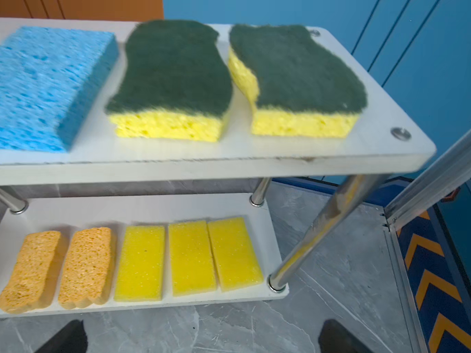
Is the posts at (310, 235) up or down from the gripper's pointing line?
down
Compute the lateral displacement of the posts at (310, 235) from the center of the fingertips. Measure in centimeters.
11.5 centimeters to the right
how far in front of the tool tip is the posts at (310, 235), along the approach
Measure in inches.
roughly 5.6 inches
